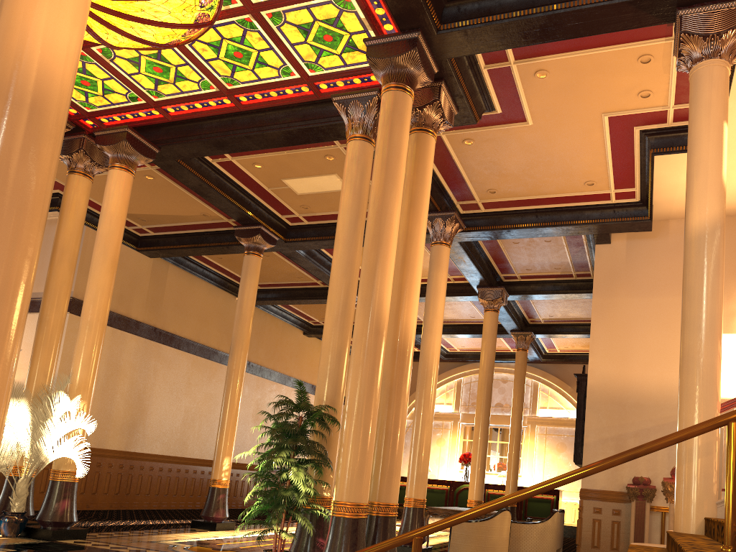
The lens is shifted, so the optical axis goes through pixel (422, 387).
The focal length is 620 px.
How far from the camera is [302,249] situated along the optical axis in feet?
44.0

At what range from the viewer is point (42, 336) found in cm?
909

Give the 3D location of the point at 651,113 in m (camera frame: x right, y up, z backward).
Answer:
(3.03, 3.59, -8.20)

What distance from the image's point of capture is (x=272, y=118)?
29.0ft

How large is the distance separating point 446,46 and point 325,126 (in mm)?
2377

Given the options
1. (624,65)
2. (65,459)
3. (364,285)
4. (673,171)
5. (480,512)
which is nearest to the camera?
(480,512)

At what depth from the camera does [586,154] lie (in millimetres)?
9316

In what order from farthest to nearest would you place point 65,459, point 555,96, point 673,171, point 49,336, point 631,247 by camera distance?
point 631,247
point 673,171
point 49,336
point 65,459
point 555,96

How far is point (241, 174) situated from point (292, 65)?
347cm

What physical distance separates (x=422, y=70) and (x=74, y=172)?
588cm

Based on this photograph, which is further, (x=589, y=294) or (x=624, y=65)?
(x=589, y=294)

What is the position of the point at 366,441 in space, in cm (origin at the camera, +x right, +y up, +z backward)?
(-49, -54, -622)

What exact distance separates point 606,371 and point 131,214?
1020cm

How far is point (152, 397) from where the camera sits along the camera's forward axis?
49.6 feet

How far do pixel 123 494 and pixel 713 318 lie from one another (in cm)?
1319

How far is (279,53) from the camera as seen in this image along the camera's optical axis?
764 centimetres

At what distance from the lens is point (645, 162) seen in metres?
9.26

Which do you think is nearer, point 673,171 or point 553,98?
point 553,98

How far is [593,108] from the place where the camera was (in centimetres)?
821

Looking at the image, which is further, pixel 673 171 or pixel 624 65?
pixel 673 171

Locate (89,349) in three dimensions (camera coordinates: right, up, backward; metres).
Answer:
(-4.62, 0.53, -8.79)

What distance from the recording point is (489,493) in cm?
1988

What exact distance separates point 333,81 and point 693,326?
5.55m
